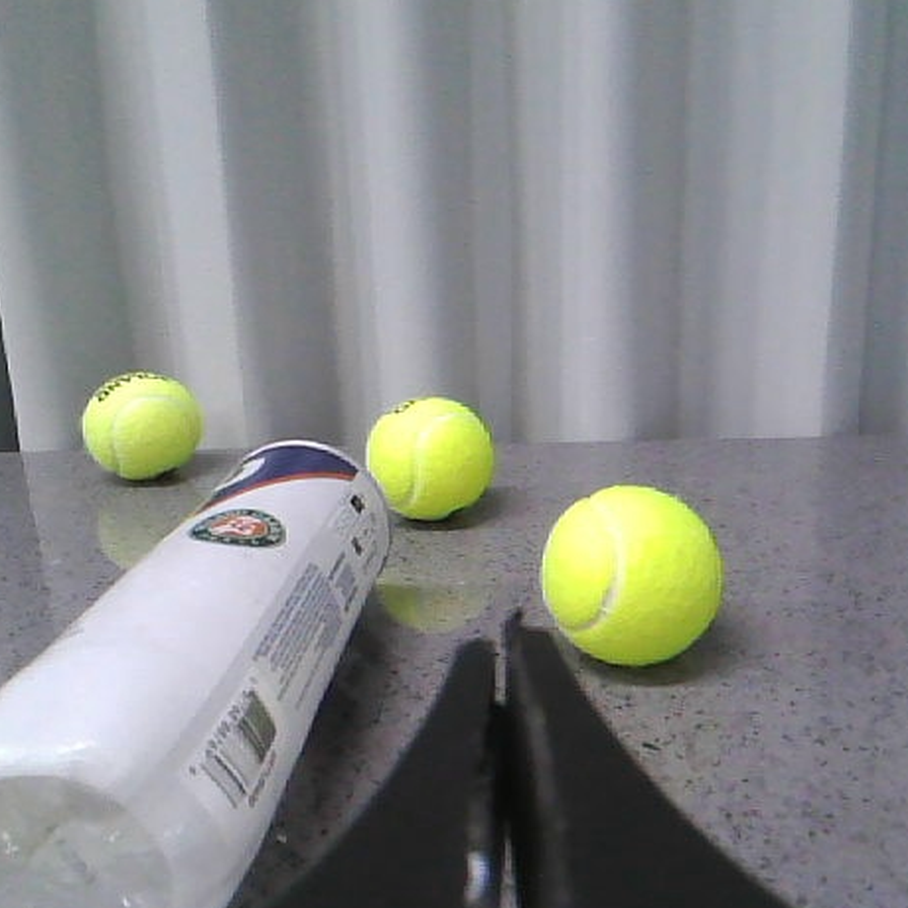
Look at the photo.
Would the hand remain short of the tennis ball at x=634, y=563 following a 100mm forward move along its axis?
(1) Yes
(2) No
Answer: (1) Yes
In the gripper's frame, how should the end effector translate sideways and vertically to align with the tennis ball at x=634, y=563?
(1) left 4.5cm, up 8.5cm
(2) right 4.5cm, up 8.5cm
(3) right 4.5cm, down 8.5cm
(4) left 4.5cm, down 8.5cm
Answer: (3) right 4.5cm, down 8.5cm
